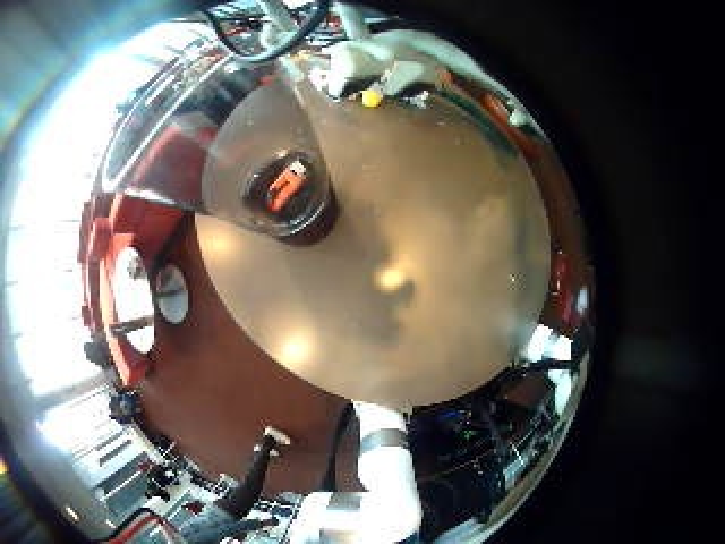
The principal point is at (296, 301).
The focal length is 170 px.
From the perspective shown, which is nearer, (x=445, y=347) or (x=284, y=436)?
(x=445, y=347)

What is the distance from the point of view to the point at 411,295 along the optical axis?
0.764 feet

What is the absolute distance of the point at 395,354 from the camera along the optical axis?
254 millimetres

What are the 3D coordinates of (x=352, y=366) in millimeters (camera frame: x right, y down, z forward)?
(103, 114, 281)

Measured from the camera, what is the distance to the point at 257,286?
0.313m

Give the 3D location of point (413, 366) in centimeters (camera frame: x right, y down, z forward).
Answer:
(20.7, 11.2, 24.6)

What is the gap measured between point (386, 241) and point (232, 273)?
11.15 inches

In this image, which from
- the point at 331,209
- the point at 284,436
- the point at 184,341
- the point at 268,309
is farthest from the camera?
the point at 184,341

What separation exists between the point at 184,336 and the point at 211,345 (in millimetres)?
406

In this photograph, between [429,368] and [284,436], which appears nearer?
[429,368]

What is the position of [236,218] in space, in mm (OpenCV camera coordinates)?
(-48, -69, 128)

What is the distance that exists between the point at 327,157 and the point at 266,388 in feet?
5.083

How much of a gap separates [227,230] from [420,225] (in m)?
0.346

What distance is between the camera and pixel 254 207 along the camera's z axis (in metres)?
0.121

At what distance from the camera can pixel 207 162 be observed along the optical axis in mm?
64

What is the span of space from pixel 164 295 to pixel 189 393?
4.150 ft

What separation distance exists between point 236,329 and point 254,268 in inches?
46.08

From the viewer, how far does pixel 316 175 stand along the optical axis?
12.5 centimetres

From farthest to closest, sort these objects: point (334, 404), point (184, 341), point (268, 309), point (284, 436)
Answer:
point (184, 341) > point (284, 436) > point (334, 404) > point (268, 309)

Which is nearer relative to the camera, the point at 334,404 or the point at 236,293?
the point at 236,293

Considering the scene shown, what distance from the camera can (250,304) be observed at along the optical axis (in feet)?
1.064

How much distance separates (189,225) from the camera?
1.371 m

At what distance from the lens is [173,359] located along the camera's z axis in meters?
1.755
